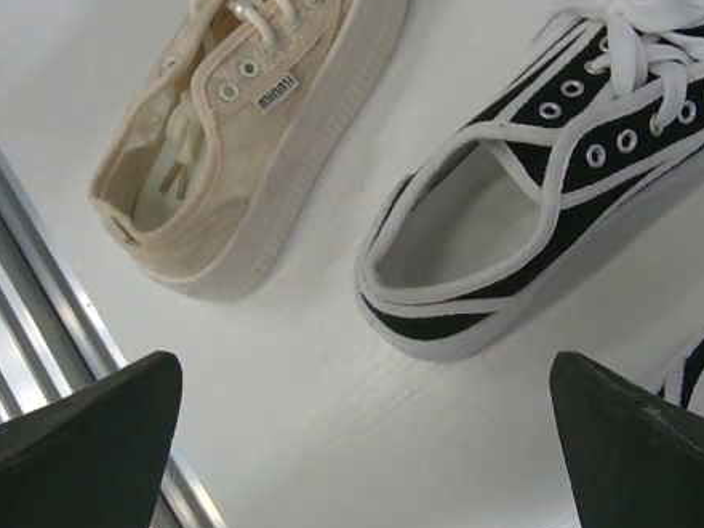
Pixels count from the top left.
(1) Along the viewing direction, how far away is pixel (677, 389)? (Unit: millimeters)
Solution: roughly 218 mm
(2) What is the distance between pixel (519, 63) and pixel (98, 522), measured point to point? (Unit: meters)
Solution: roughly 0.29 m
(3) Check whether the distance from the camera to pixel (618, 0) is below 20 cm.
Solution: no
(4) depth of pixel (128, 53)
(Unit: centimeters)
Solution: roughly 41 cm
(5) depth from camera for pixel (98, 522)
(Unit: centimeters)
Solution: roughly 11 cm
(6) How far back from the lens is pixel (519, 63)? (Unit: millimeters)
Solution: roughly 323 mm
